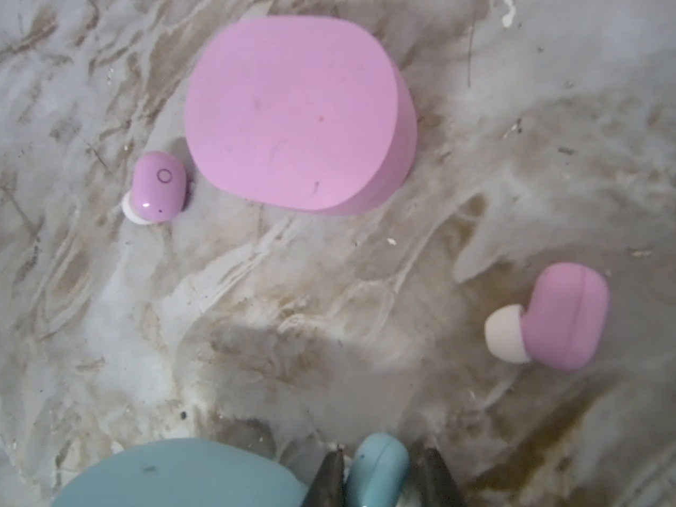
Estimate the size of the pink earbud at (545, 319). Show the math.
Real size: about 2.0 cm
Edges: (540, 361), (553, 264)
Size in the image = sqrt((553 - 540)^2 + (361 - 264)^2) = 98 px
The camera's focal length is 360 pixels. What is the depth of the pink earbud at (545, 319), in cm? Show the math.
Depth = focal length * real size / size in the image = 360 * 2.0 / 98 = 7.3 cm
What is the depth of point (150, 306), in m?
0.13
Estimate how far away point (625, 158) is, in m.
0.08
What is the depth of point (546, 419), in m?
0.09
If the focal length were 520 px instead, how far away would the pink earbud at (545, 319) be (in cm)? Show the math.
Depth = focal length * real size / size in the image = 520 * 2.0 / 98 = 10.6 cm
